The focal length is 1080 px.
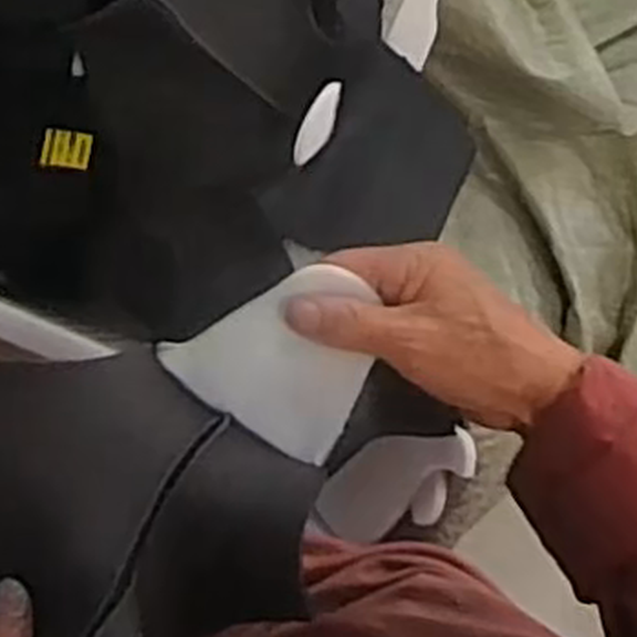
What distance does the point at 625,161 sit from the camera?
0.84 meters

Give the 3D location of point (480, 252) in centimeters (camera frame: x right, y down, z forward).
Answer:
(12.3, -5.0, 81.4)

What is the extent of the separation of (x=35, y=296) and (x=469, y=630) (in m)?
0.34

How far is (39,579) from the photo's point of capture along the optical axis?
0.45 m

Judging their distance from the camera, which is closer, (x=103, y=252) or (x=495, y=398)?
(x=495, y=398)

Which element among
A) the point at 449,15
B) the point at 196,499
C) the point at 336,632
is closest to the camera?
the point at 196,499

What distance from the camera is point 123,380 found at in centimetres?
47.9

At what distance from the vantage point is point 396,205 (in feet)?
2.12

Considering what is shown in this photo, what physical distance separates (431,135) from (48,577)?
1.111 feet

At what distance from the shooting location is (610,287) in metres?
0.85

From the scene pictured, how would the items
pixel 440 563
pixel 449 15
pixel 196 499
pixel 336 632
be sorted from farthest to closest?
pixel 449 15
pixel 440 563
pixel 336 632
pixel 196 499

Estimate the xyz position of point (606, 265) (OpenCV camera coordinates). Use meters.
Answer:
(0.226, -0.042, 0.846)

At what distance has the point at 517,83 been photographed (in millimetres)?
805

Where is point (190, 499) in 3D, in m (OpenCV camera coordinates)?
(-0.054, 0.076, 0.455)

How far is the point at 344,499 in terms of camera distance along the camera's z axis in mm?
819

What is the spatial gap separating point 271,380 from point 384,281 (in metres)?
0.07

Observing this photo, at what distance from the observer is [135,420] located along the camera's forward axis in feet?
1.55

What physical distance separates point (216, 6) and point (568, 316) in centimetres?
35.4

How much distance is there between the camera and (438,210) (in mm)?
652

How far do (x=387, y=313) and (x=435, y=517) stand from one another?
311mm

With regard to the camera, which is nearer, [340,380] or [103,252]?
[340,380]

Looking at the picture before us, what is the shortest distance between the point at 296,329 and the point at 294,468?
0.07m

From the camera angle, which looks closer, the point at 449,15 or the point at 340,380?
the point at 340,380
